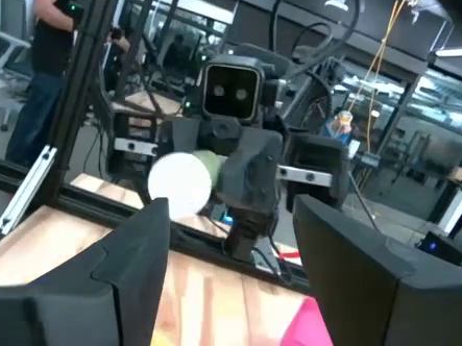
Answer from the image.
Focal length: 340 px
From fingertips to the round white cap, what's the distance? Report lengths in cm.
=> 4.4 cm
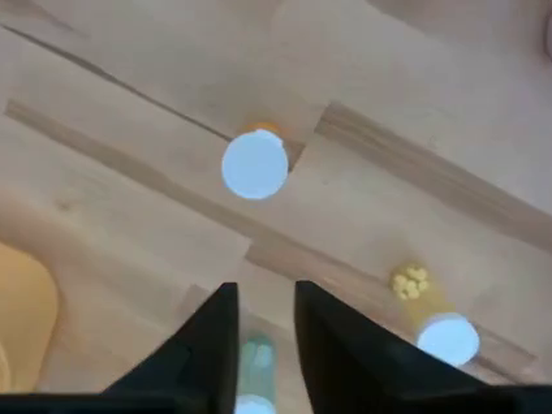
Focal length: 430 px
From fingertips to the white cap seen at (x=255, y=163), what's the distance? Report lengths in cm.
=> 7.5 cm
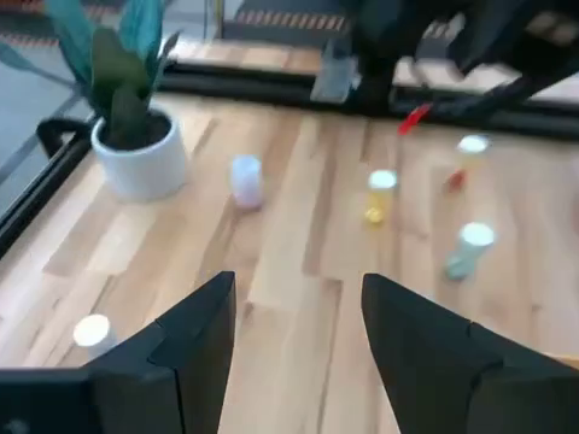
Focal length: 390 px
From fingertips to the green plant, what's the distance? Report lengths in cm.
=> 29.6 cm
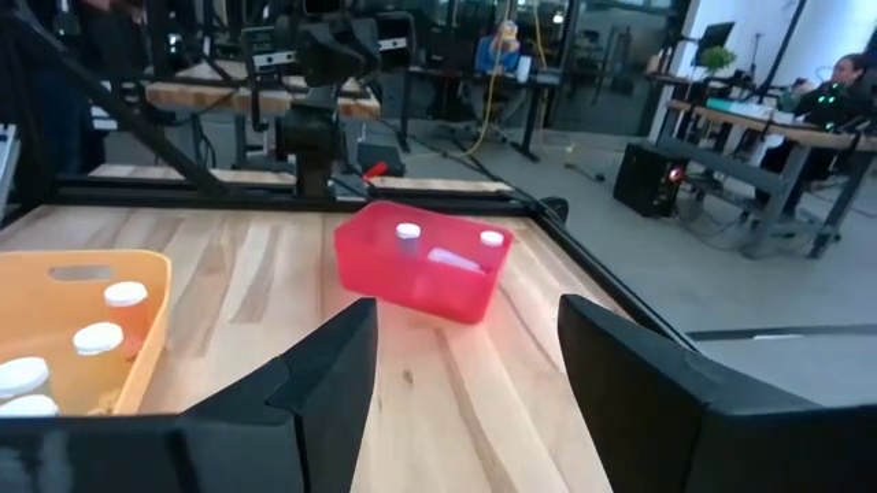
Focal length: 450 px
From fingertips to the round white cap seen at (x=25, y=370), what's the distance? Report lengths in cm.
=> 30.2 cm
